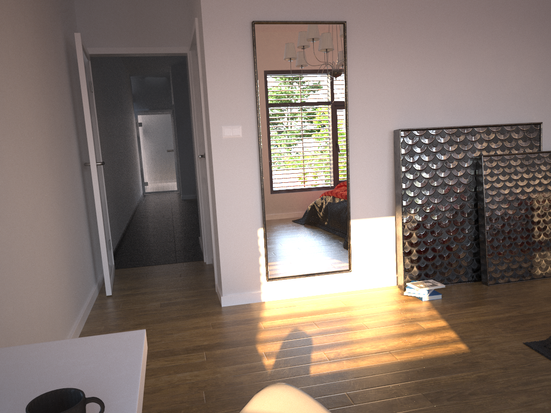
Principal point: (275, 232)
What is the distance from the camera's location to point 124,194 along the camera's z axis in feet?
23.9

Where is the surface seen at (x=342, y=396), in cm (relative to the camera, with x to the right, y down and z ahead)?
(32, 77, 225)

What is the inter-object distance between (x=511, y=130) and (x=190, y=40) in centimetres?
279

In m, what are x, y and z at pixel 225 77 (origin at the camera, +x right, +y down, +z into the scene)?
(-0.35, -1.08, 3.30)

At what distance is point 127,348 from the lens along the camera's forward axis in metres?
1.08

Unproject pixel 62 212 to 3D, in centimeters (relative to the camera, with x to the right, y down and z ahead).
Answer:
(-137, -13, 307)

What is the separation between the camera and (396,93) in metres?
3.60

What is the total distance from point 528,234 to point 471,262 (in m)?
0.49

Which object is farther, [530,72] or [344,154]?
[530,72]

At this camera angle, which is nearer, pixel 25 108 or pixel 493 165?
pixel 25 108

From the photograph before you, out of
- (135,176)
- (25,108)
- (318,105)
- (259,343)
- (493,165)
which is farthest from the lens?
(135,176)

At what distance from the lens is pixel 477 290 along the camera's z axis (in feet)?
12.0

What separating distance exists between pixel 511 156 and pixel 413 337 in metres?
1.82

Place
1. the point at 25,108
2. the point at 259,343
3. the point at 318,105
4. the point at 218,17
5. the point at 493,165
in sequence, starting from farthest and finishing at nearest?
the point at 493,165 > the point at 318,105 > the point at 218,17 > the point at 259,343 > the point at 25,108

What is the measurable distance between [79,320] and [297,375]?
1.62 metres

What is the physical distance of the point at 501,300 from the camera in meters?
3.41

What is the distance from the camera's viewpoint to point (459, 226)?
12.4ft

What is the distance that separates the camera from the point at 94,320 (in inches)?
135

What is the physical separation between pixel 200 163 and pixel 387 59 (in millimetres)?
2029

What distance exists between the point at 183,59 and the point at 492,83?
23.8ft

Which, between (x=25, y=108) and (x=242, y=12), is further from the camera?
(x=242, y=12)

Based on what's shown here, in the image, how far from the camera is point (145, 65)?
33.3 feet

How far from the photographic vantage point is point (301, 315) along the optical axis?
3306mm
